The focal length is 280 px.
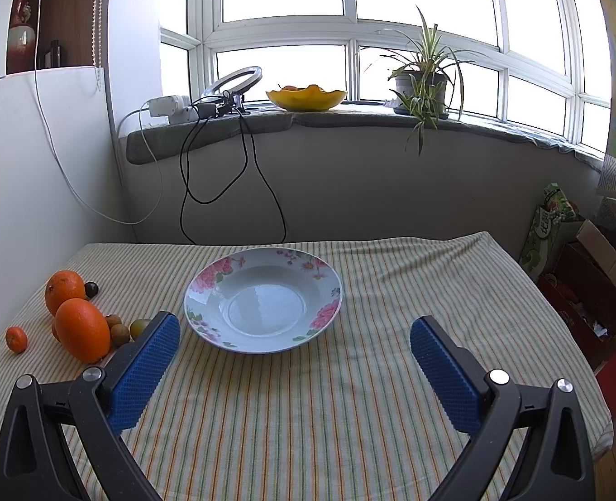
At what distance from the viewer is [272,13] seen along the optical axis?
0.944m

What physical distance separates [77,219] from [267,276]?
1.497ft

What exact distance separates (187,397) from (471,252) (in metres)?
0.441

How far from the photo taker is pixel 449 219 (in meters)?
0.653

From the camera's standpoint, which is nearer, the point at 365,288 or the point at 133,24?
the point at 365,288

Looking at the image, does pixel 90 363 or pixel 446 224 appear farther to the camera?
pixel 446 224

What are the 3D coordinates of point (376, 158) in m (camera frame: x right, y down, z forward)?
(0.152, -0.201, 0.577)

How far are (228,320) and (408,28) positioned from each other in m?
1.435

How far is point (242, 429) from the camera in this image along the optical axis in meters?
0.190

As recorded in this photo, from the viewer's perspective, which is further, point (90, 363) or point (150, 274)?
point (150, 274)

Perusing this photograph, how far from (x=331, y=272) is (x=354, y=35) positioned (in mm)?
1223

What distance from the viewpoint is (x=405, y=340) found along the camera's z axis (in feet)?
0.891

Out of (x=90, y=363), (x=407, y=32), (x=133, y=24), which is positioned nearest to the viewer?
(x=90, y=363)

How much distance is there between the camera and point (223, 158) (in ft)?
1.873

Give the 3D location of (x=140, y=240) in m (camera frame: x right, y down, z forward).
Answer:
(-0.465, -0.023, 0.677)

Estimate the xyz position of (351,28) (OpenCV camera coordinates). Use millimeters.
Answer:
(220, -1015, 970)

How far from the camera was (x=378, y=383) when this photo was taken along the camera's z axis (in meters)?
0.229

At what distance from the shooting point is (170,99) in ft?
1.716

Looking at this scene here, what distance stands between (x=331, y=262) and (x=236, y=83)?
905mm

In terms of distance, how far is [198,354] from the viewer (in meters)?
0.259

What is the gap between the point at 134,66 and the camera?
1.775 feet

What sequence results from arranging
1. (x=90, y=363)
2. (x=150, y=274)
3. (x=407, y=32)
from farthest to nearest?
(x=407, y=32), (x=150, y=274), (x=90, y=363)

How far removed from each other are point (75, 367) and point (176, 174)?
48.8 cm
